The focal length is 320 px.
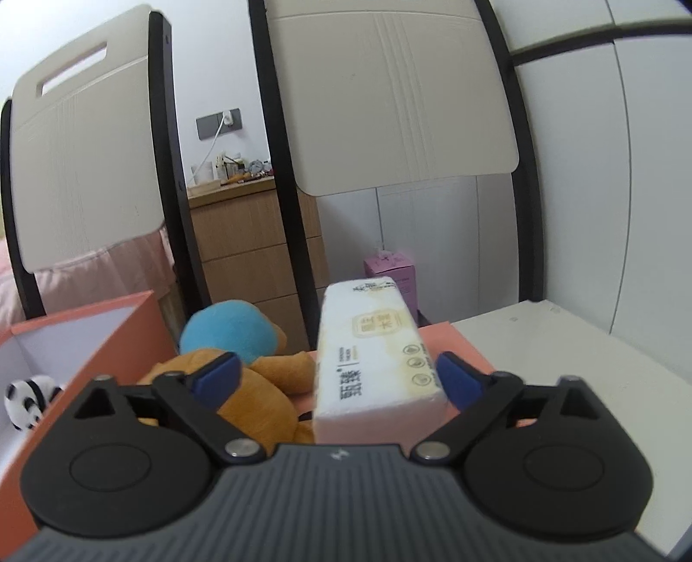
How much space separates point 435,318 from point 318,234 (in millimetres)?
425

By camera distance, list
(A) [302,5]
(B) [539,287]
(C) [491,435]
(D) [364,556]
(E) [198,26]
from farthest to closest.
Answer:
(E) [198,26], (B) [539,287], (A) [302,5], (C) [491,435], (D) [364,556]

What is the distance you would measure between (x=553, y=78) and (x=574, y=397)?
1.373 ft

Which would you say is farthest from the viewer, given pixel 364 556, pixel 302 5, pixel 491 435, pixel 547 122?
pixel 547 122

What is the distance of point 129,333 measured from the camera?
0.256 m

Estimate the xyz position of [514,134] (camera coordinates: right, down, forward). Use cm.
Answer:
(24.1, -19.7, 35.9)

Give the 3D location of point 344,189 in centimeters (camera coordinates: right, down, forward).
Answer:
(0.8, -9.9, 34.9)

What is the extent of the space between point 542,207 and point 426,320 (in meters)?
0.670

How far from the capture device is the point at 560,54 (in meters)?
0.254

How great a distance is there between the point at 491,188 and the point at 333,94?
35.8 centimetres

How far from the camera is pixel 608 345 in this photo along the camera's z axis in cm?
26.8

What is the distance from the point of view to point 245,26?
95.6 centimetres

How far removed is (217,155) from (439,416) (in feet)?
3.955

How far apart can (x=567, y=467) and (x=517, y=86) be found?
1.539 feet

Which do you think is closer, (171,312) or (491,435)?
(491,435)

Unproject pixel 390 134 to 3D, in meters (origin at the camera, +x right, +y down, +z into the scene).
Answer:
(0.061, -0.165, 0.341)

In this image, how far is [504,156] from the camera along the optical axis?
1.196 ft

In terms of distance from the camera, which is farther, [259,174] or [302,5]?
[259,174]

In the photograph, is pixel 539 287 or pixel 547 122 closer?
pixel 547 122

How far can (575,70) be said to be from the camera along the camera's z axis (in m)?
0.245

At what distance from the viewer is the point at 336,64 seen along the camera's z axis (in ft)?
1.028

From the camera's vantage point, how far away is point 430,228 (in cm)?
85.7

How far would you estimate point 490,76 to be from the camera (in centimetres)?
33.7
